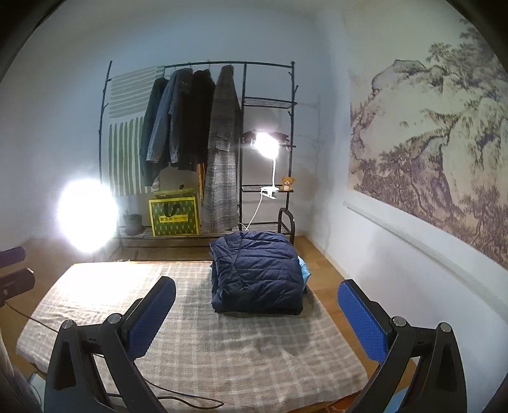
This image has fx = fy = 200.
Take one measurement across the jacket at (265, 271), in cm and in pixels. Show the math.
Real size ≈ 33.6 cm
Edge pixels: (210, 273), (309, 271)
Size in the image = sqrt((309 - 210)^2 + (273 - 271)^2) = 99 px
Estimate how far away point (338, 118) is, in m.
1.194
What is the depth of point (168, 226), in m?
1.234
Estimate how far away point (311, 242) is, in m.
1.741
